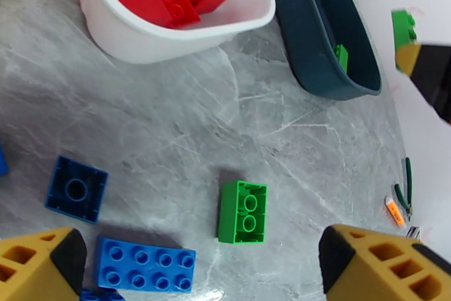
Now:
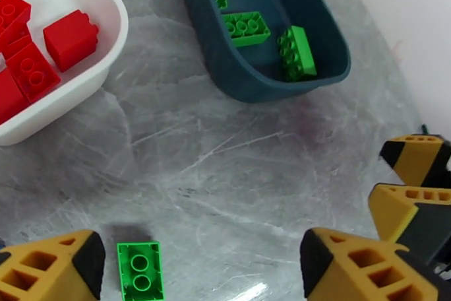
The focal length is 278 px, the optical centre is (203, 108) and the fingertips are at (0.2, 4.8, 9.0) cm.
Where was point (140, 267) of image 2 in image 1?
[250, 207]
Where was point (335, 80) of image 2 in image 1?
[375, 93]
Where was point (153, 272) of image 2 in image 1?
[258, 215]
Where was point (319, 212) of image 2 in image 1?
[345, 196]
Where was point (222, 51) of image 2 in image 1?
[315, 46]
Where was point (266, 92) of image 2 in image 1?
[334, 88]
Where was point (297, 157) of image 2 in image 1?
[335, 148]
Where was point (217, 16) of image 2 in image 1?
[319, 17]
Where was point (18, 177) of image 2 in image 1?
[130, 100]
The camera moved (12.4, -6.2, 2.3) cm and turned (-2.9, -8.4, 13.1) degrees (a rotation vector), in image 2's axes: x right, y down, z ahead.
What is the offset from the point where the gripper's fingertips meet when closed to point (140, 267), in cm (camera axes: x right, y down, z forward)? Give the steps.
Match in image 1: (250, 207)
Lens distortion: too large to triangulate
Depth by eye ≈ 17.3 cm
Right of the camera ≈ -4.6 cm
Down from the camera ≈ 11.6 cm
Offset = (right, down, depth) - fingertips = (-4.6, 11.6, 17.3) - (0.2, 4.8, 9.0) = (-4.8, 6.8, 8.3) cm
Between the fingers? no
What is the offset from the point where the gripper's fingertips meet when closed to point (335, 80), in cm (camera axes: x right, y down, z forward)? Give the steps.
Match in image 1: (375, 93)
Lens distortion: too large to triangulate
Depth by eye ≈ 24.6 cm
Right of the camera ≈ 12.8 cm
Down from the camera ≈ -2.8 cm
Offset = (right, down, depth) - fingertips = (12.8, -2.8, 24.6) - (0.2, 4.8, 9.0) = (12.6, -7.6, 15.6) cm
Between the fingers? no
